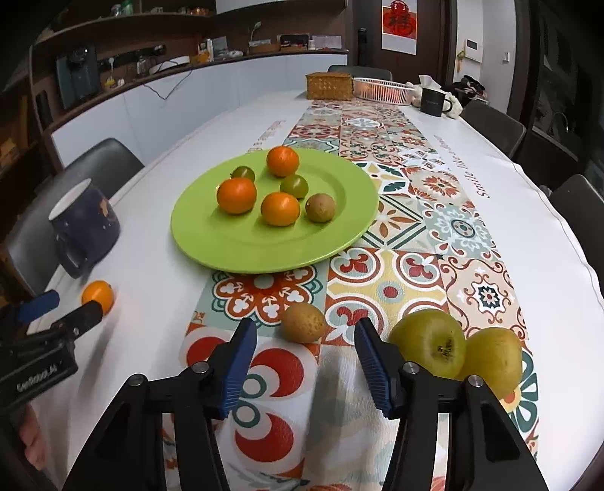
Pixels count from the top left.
> In terms of depth, which comes first from the camera: point (450,130) or the patterned runner at (396,264)? Answer in a sentence.
Between the patterned runner at (396,264) and point (450,130), the nearer to the camera turns out to be the patterned runner at (396,264).
> Judge whether the green plate at (226,242) lies more than 0.4 m away from the camera. (yes/no)
no
> Distance of the kiwi at (304,323) from the lens? Answer in a sentence.
The kiwi at (304,323) sits 0.135 m from the camera.
> I want to know how far point (246,105) is from the camera. Answer in a sentence.
The image puts point (246,105) at a depth of 0.677 m.
> How far does the camera sit from point (134,183)? Answer in a sentence.
The range from the camera to point (134,183) is 0.334 m.
> What depth would a depth sensor at the camera report for point (402,221)? Answer in a sentence.
The camera is separated from point (402,221) by 0.224 m.
